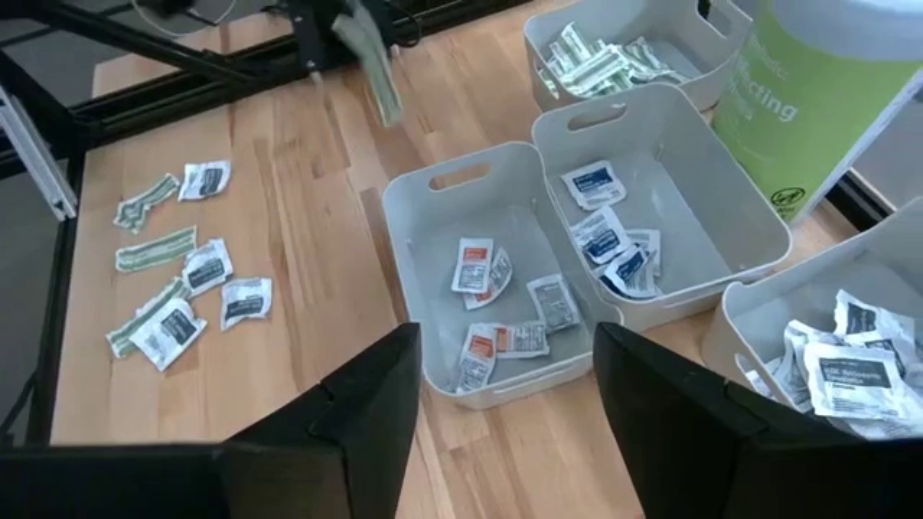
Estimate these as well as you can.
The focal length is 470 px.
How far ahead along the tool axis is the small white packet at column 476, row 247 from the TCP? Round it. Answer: 13 in.
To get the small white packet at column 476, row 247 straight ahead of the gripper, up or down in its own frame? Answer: Down.
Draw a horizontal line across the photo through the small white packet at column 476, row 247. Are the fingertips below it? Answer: Yes.
